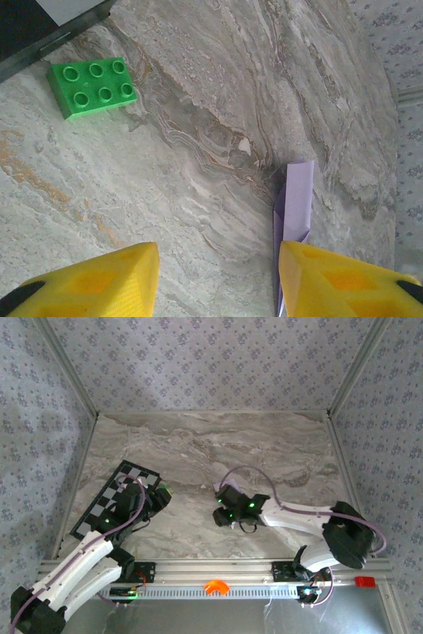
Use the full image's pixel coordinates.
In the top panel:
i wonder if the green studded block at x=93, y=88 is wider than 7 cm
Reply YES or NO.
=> NO.
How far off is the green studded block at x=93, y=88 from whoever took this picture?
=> Maybe 16.9 cm.
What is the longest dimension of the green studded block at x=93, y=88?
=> Roughly 5.0 cm.
